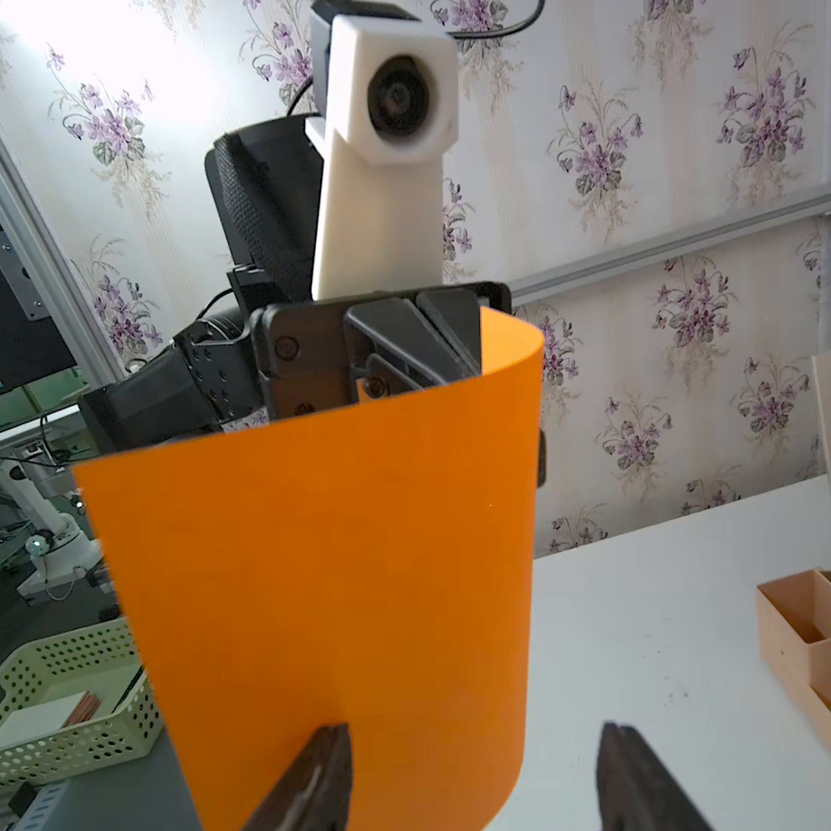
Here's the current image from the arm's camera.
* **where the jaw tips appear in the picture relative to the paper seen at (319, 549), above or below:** below
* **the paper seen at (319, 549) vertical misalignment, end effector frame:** 3.6 centimeters up
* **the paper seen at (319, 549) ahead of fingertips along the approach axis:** 0.9 centimeters
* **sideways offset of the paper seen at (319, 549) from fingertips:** 2.5 centimeters left
